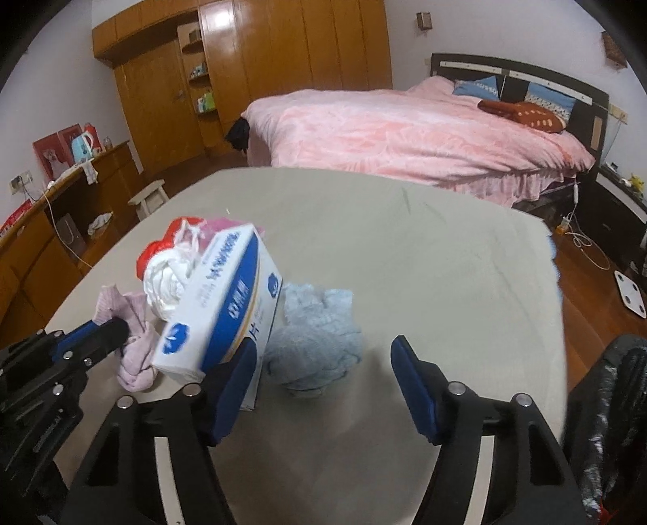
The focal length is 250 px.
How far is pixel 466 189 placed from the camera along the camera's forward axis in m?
0.575

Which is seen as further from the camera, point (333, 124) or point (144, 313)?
point (333, 124)

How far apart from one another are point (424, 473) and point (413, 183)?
1.023ft

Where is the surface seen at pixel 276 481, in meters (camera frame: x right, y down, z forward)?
(-0.025, 0.107, 0.094)

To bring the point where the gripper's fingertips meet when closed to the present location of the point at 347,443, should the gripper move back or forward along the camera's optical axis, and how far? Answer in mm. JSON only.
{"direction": "back", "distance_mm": 22}

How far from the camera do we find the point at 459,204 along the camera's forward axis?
253mm

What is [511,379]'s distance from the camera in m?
0.112

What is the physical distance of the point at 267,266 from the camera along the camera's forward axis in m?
0.167

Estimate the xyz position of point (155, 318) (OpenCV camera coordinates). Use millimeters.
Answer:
(-150, 38, 182)

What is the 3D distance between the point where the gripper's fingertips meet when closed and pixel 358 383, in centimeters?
3.2

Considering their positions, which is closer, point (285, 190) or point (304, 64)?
point (285, 190)

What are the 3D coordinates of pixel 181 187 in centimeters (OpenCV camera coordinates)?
(-138.5, -85.2, 203.2)

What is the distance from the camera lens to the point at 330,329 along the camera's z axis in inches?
5.61

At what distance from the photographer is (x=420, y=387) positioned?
0.247 feet

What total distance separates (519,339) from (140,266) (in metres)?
0.318

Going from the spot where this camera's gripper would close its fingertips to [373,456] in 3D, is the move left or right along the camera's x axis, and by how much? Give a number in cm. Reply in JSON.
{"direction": "right", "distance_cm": 2.4}

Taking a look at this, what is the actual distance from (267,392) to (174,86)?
3.785 metres

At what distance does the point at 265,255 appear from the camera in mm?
166

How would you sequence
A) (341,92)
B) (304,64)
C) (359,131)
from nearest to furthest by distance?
(359,131)
(341,92)
(304,64)

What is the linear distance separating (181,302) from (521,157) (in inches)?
38.82

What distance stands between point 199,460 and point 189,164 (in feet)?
11.554

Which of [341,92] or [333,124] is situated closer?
[333,124]

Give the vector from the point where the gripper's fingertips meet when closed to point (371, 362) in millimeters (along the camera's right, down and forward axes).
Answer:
(27, 16, 11)

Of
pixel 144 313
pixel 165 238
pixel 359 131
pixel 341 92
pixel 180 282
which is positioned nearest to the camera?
pixel 144 313

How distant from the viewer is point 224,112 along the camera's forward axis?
2.276m

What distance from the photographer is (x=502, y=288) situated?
162 mm

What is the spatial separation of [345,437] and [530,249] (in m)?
0.245
